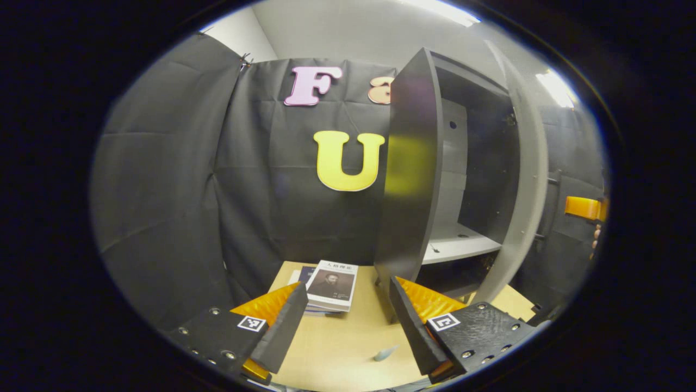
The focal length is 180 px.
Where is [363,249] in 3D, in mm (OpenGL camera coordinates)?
(92, -301, -885)

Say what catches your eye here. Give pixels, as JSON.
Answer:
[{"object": "worktop", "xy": [348, 337]}]

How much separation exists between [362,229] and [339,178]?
1.027 feet

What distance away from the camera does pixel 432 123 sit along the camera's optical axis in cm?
31.7

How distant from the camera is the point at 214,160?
2.282ft

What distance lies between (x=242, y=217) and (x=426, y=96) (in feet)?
3.080

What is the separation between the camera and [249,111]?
0.722m

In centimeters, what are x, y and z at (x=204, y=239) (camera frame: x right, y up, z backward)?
(-67.8, -21.7, -60.1)

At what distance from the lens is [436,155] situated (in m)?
0.316

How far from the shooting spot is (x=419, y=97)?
35.7cm

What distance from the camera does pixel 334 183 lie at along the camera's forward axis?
0.808 metres

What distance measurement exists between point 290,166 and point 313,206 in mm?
242

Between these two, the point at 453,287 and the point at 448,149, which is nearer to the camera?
the point at 453,287

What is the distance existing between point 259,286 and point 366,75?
1593mm

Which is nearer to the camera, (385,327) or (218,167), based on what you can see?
(385,327)

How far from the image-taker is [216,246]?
674 millimetres

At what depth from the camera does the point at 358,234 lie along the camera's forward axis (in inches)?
34.06

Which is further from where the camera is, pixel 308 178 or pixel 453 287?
pixel 308 178
